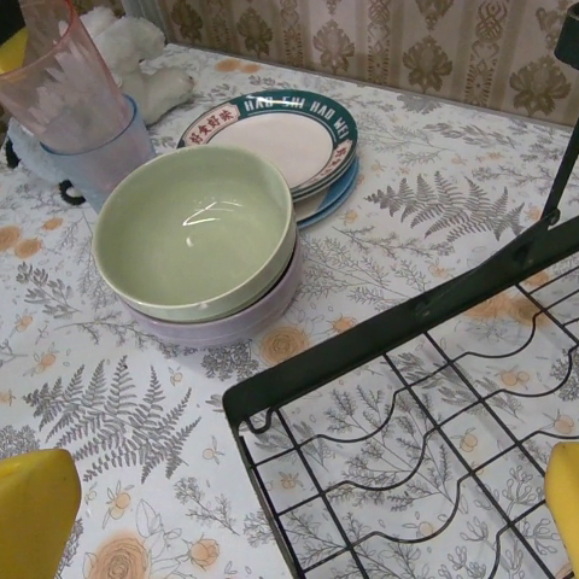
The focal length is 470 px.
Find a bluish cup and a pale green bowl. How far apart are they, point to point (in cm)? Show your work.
Bluish cup: at (94, 169), depth ≈ 38.2 cm
Pale green bowl: at (194, 232), depth ≈ 41.9 cm
Gap in the image plane ≈ 8.7 cm
Depth gap = 41.9 - 38.2 = 3.7 cm
Total distance = √(gap in the image plane² + depth gap²) = √(8.7² + 3.7²) = 9.5 cm
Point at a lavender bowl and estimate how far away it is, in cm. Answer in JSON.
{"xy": [247, 322], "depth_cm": 34.8}
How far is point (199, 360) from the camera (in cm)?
40.0
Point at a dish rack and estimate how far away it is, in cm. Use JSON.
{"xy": [315, 410], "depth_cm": 36.1}
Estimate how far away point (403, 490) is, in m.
0.319
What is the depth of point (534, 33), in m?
0.517
